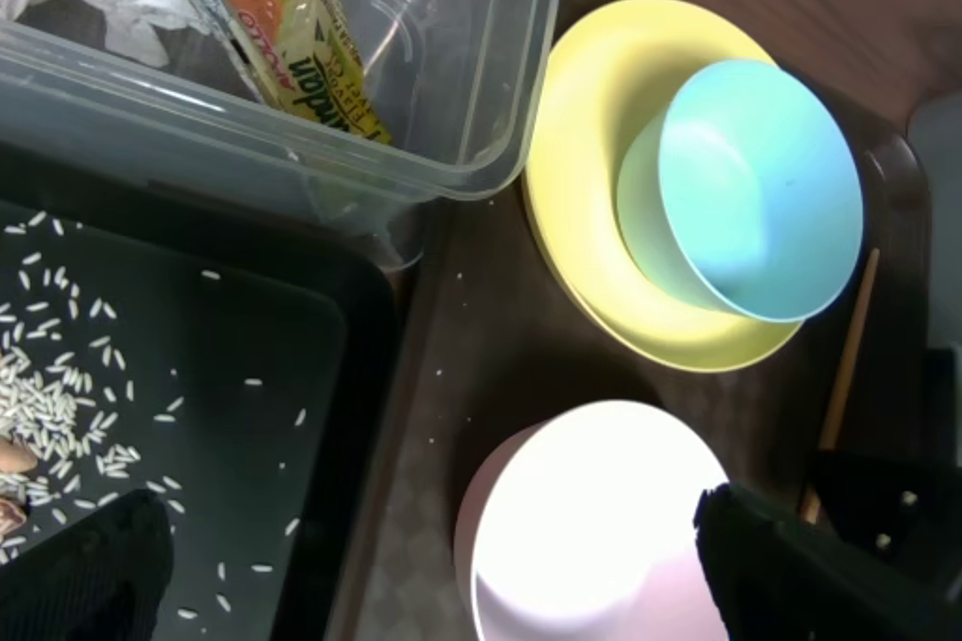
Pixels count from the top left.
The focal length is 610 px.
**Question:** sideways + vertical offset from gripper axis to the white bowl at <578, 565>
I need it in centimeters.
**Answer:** Right: 6.5 cm, down: 14.5 cm

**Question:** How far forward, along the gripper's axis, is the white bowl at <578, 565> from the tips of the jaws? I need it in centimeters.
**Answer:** 11.7 cm

